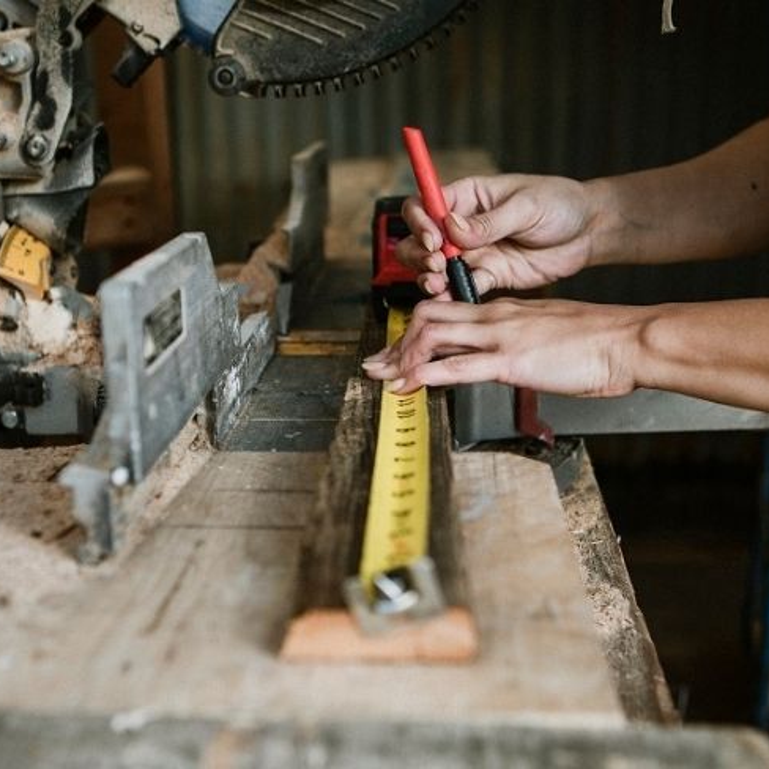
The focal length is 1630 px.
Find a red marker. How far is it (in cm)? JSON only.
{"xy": [438, 215], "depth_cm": 107.6}
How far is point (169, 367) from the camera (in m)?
0.83
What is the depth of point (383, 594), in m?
0.70
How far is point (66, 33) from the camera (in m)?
1.05
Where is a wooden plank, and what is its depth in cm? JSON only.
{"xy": [349, 533], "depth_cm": 75.4}
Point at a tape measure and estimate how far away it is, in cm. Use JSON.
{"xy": [396, 512], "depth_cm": 77.3}
